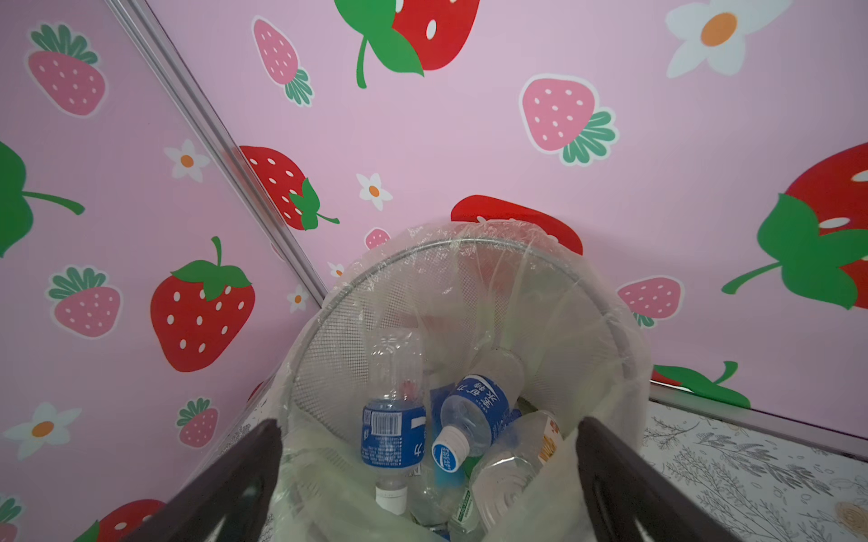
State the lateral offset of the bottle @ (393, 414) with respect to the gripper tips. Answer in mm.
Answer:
29 mm to the left
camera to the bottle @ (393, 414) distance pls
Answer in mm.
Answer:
271 mm
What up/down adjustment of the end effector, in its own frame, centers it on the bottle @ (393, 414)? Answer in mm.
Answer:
147 mm down
